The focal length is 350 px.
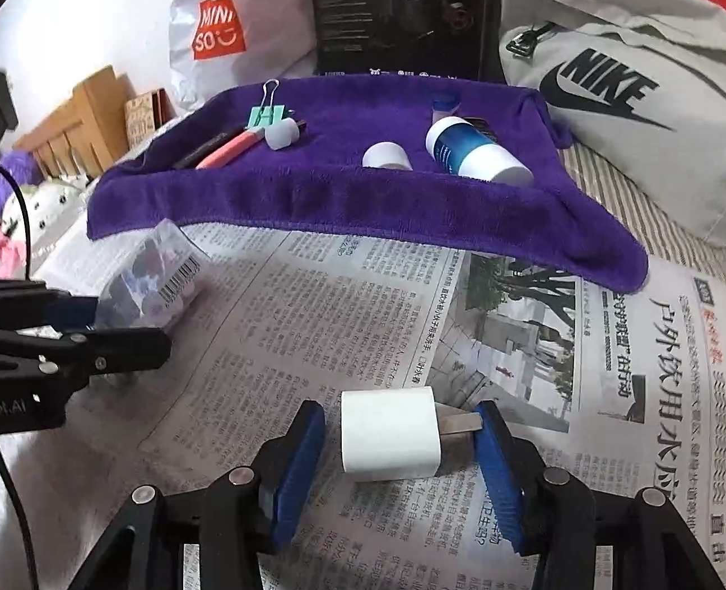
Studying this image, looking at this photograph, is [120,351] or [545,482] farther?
[120,351]

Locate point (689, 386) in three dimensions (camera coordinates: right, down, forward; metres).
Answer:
(0.151, 0.039, 0.102)

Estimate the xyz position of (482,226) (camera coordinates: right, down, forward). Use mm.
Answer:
(58, -34, 160)

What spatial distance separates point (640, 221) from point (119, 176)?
0.411m

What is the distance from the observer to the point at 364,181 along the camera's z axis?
16.4 centimetres

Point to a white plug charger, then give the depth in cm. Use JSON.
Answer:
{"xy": [388, 432], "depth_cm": 9.2}

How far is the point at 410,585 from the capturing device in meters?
0.075

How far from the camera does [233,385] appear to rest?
0.135m

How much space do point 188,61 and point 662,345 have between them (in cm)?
57.5

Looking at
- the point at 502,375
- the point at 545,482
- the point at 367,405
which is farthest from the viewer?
the point at 502,375

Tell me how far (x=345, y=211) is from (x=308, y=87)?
232 mm

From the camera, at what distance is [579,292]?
14.8 centimetres

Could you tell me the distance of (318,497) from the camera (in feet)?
0.332

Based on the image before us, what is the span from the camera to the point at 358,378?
0.133m

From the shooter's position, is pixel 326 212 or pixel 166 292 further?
pixel 326 212

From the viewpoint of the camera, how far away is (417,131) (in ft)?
0.869

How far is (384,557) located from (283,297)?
121mm

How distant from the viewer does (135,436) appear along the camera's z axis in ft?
0.384
